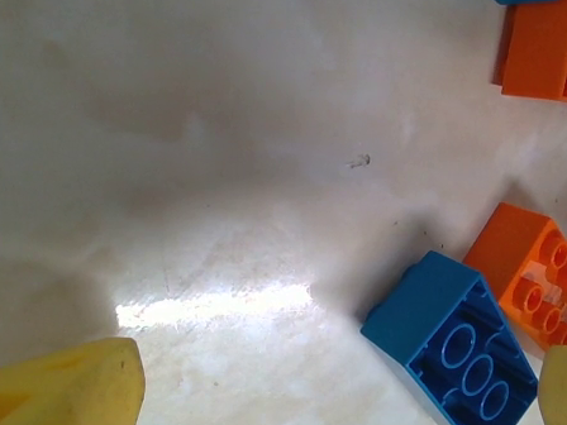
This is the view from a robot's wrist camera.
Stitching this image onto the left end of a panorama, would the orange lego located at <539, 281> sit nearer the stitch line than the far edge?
yes
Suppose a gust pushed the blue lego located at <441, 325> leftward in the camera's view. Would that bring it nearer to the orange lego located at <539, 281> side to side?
no
